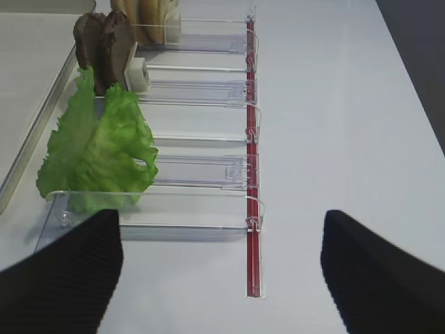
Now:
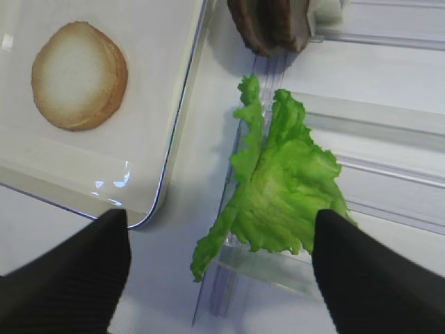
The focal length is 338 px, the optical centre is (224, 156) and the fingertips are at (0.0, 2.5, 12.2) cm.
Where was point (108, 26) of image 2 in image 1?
out of view
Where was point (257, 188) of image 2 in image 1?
[91, 143]
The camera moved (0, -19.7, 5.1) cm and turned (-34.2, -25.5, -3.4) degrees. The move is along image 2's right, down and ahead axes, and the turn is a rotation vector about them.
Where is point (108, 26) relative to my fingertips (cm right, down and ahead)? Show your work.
In image 1: out of view, so can't triangulate
Depth by eye ≈ 30.9 cm
Right of the camera ≈ -10.5 cm
Down from the camera ≈ -11.7 cm
From the fingertips = (right, down, depth) - fingertips = (-10.5, -11.7, 30.9) - (0.0, 2.5, 12.2) = (-10.5, -14.2, 18.7) cm
If I closed now, would that point be between the fingertips? no
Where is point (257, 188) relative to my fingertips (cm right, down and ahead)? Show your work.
In image 1: (91, 143)
Lens distortion: small
With the camera's turn undone = (91, 143) rotated by (34.2, 25.5, 3.4) degrees = (249, -91)
Disparity in y = -91 - 188 = -279 px
Pixels from centre = -91 - 156 = -247 px
Depth = (focal length * move down - pixels from centre * move ahead) / disparity = (338 * (-19.7) - (-247) * 5.1) / (-279) = (-6658.6 - (-1259.7)) / (-279) = -5398.9 / (-279) = 19.4 cm
Right of the camera = (x - centre x) * depth / focal length = (257 - 224) * 19.4 / 338 = 1.9 cm
Down from the camera = (y - centre y) * depth / focal length = (188 - 156) * 19.4 / 338 = 1.8 cm
From the fingertips = (right, down, depth) - fingertips = (1.9, 1.8, 19.4) - (0.0, 2.5, 12.2) = (1.9, -0.7, 7.2) cm
If I closed now, would that point be between the fingertips? no
